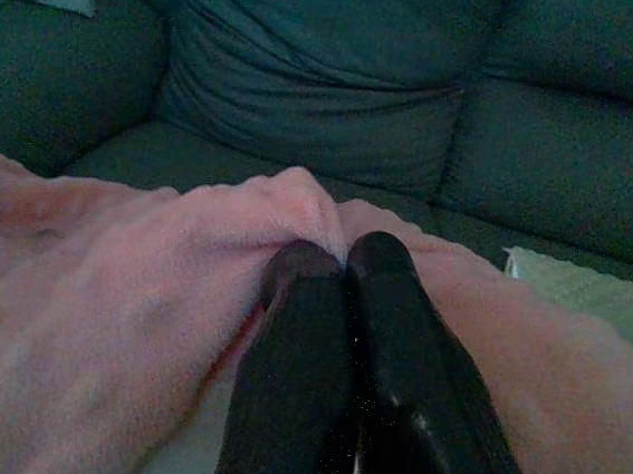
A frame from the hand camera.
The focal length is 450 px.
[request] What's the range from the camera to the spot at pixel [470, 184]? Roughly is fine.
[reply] 76 cm
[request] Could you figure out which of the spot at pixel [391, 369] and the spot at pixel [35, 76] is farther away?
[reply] The spot at pixel [35, 76]
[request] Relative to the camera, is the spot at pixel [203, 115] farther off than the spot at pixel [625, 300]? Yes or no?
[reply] Yes
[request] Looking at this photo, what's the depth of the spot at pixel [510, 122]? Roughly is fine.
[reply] 73 cm
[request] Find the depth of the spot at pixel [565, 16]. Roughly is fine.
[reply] 66 cm
